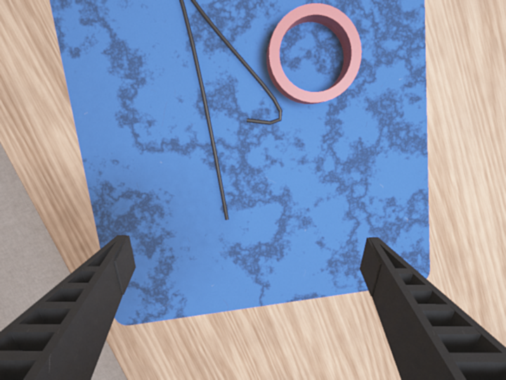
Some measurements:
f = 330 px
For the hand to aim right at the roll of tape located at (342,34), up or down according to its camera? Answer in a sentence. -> I'd say up.
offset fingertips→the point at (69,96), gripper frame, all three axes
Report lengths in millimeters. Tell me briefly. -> About 192 mm left, 7 mm up and 246 mm forward.
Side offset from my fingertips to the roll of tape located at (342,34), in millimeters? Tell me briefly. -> 98 mm right, more or less.
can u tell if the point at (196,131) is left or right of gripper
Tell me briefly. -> From what I can see, left.
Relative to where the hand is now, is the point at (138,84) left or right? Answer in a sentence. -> For the point at (138,84), it's left.
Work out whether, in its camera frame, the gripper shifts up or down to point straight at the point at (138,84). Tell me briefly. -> Up, in the image.
